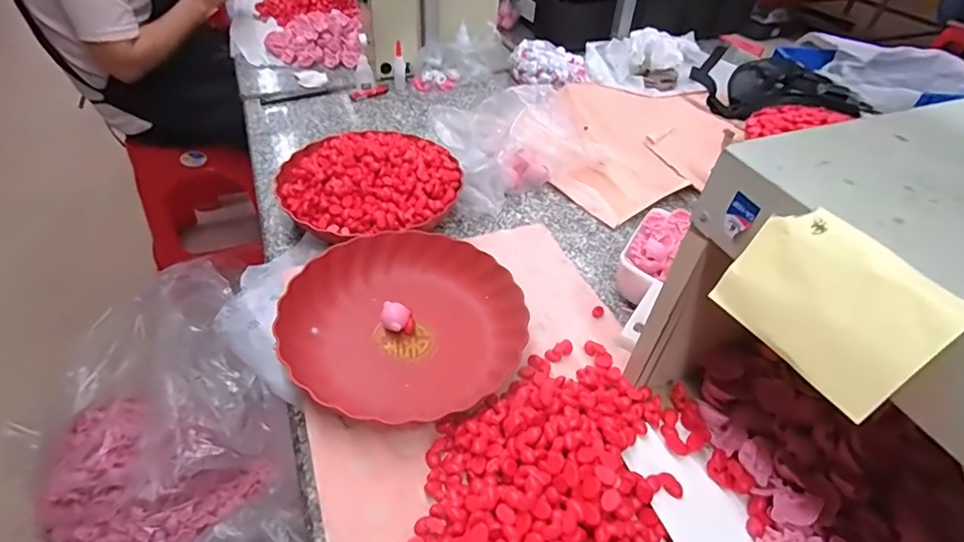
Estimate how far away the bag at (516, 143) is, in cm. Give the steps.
Opposite edges: (459, 191), (585, 152)
Actual size ≈ 19.5 cm
Size in pixels = √((585 - 459)² + (191 - 152)²) = 132 px
Focal length ≈ 490 px
Depth = focal length · actual size / size in pixels = 490 · 19.5 / 132 = 72.4 cm
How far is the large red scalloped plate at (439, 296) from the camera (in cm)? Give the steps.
Opposite edges: (272, 324), (529, 324)
Actual size ≈ 27.2 cm
Size in pixels = 529 - 272 = 257 px
Depth = focal length · actual size / size in pixels = 490 · 27.2 / 257 = 51.9 cm
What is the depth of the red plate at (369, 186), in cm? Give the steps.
Opposite edges: (276, 196), (462, 169)
Actual size ≈ 25.3 cm
Size in pixels = √((462 - 276)² + (196 - 169)²) = 188 px
Depth = focal length · actual size / size in pixels = 490 · 25.3 / 188 = 65.9 cm
